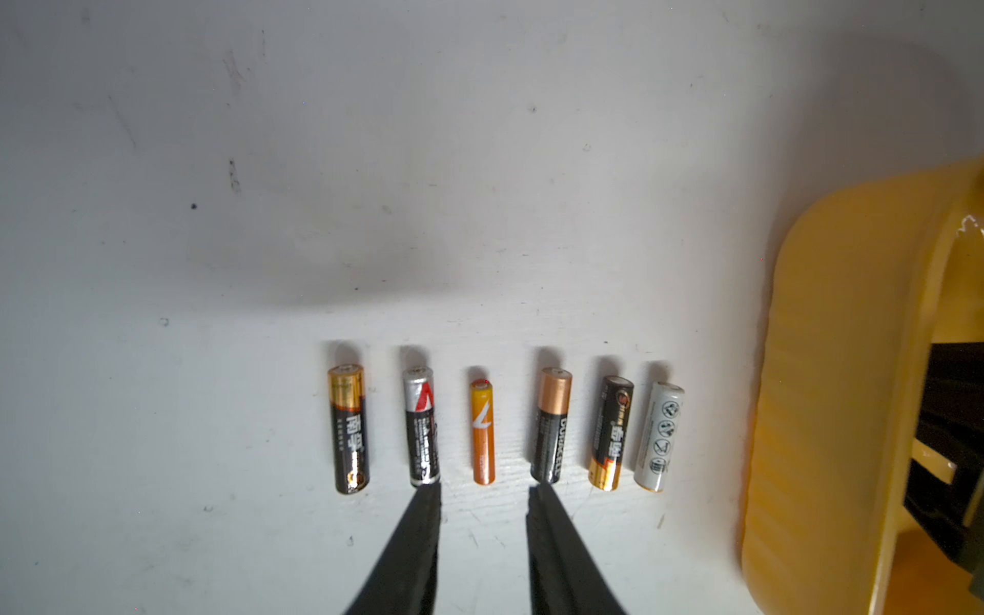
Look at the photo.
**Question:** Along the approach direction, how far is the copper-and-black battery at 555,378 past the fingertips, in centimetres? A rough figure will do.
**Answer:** Along the tool axis, the copper-and-black battery at 555,378 sits beyond the tool tip by 6 centimetres.

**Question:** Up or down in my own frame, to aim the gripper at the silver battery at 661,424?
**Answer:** In the gripper's own frame, the vertical direction toward the silver battery at 661,424 is down.

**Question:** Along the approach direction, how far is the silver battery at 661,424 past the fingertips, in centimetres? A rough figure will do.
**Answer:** Along the tool axis, the silver battery at 661,424 sits beyond the tool tip by 6 centimetres.

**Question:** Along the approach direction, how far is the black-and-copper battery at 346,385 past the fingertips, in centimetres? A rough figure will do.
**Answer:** Along the tool axis, the black-and-copper battery at 346,385 sits beyond the tool tip by 5 centimetres.

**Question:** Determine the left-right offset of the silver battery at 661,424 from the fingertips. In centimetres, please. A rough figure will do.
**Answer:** With respect to the gripper tips, the lateral displacement of the silver battery at 661,424 is 8 centimetres right.

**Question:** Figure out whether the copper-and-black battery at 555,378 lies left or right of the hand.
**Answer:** Relative to my fingers, the copper-and-black battery at 555,378 is on my right.

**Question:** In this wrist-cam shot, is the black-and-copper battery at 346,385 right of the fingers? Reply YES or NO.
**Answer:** NO

